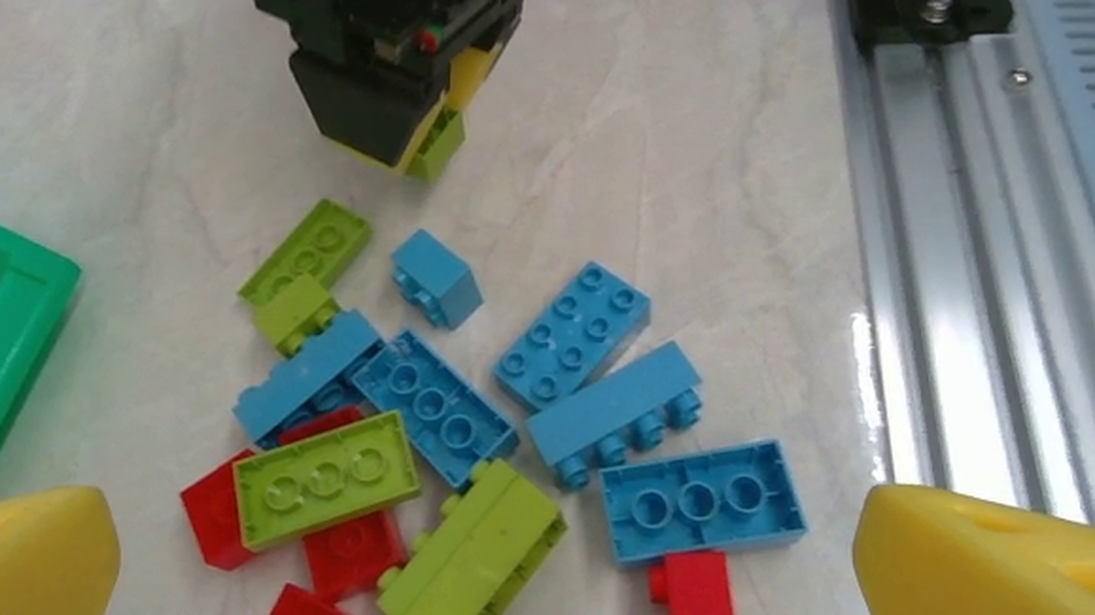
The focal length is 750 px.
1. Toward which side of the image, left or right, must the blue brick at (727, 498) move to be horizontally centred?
left
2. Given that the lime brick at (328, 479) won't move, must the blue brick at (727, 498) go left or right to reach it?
left
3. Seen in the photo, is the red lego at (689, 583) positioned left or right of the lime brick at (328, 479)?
right
